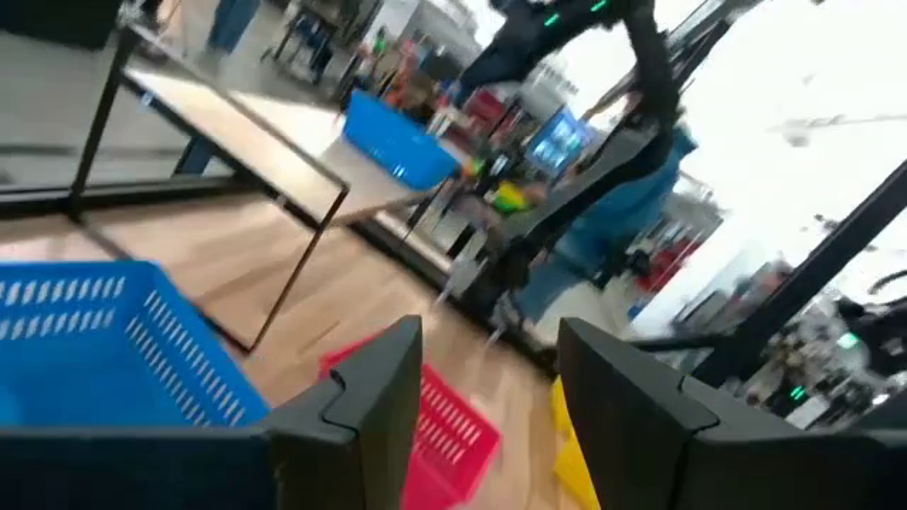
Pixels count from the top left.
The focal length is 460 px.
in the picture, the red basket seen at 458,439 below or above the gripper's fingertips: below
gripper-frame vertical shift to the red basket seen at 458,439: down by 10 in
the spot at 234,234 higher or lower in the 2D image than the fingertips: higher
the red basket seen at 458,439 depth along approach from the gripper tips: 10 in
